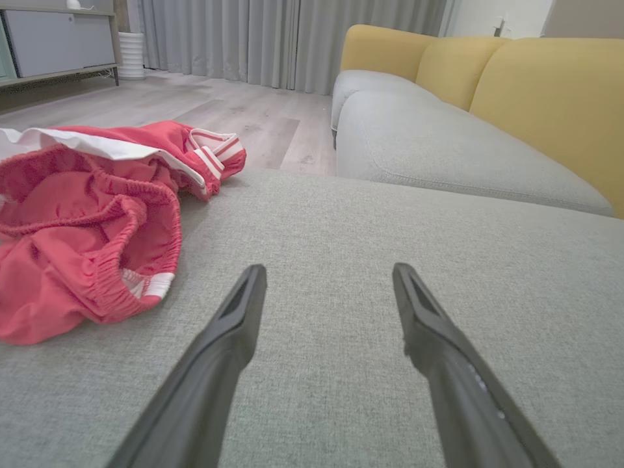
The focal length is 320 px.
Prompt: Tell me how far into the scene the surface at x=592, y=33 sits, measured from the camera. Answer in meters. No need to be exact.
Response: 1.20 m, roughly.

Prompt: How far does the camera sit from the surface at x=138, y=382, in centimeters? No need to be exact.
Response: The depth is 16 cm.

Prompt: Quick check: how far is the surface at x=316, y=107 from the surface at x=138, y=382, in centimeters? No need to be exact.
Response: Roughly 294 cm.

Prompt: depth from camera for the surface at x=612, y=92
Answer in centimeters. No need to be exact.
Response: Its depth is about 73 cm.

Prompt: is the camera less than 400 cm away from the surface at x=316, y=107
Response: yep

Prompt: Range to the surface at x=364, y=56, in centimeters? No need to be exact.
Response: About 258 cm from the camera.

